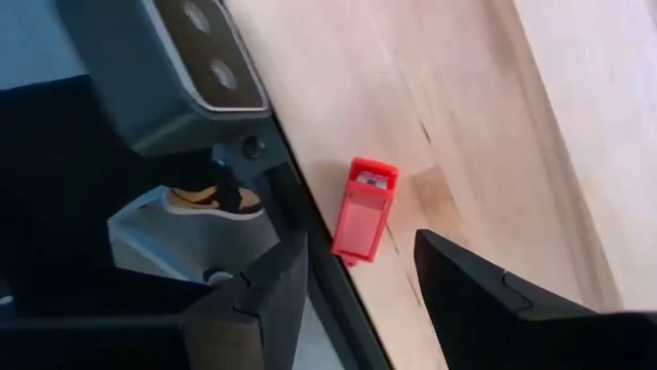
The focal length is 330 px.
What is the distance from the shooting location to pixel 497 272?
0.243 ft

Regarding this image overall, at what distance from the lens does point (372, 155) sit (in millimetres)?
130

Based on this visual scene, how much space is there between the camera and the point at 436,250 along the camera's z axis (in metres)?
0.088

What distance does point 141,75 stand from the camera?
0.261ft

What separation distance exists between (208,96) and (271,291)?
0.181 feet

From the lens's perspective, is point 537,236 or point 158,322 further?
point 537,236

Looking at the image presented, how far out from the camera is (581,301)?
0.429 ft

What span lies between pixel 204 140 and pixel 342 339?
0.105 metres

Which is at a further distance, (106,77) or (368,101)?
(368,101)

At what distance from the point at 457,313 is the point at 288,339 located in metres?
0.041

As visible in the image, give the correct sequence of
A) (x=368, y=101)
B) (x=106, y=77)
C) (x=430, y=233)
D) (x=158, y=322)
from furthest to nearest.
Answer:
(x=368, y=101) → (x=430, y=233) → (x=106, y=77) → (x=158, y=322)

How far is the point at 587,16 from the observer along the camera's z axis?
11.0 cm

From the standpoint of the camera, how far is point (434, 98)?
122 millimetres

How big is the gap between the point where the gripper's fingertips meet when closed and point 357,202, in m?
0.014

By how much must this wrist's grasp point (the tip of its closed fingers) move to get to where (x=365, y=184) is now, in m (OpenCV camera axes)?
(0.000, -0.019, 0.006)

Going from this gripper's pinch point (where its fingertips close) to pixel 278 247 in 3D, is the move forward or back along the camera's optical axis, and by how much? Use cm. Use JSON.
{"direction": "back", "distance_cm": 1.9}

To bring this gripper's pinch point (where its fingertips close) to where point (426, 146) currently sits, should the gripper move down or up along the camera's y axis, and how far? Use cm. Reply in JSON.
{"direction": "up", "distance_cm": 3.3}

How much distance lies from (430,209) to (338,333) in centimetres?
7.0

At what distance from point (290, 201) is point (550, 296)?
0.095 m

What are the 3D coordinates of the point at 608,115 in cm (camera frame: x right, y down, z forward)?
(9.6, -2.4, 11.5)

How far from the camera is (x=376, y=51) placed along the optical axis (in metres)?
0.121

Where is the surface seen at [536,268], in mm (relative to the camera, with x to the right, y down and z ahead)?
(80, 33, 131)

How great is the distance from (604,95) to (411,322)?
113 mm

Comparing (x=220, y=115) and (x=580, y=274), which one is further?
(x=580, y=274)

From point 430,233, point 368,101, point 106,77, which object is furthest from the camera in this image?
point 368,101

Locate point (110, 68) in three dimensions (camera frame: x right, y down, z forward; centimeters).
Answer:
(-5.5, -2.9, 8.0)

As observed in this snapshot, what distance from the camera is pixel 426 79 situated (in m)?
0.121
